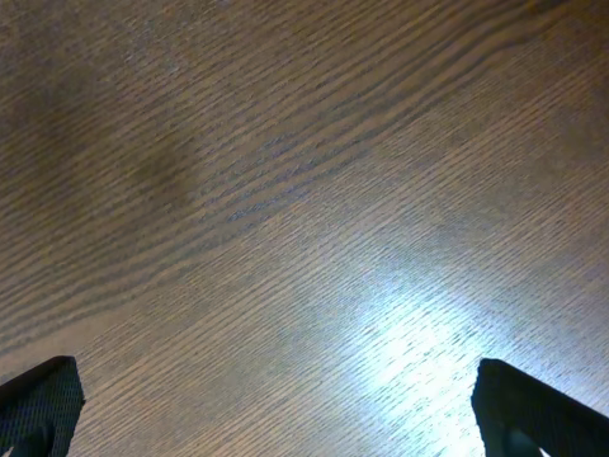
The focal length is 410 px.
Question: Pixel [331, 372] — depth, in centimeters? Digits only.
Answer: 19.8

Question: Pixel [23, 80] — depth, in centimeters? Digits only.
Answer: 15.3

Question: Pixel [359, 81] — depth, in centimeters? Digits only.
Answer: 18.8

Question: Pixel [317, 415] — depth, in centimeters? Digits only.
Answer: 19.9

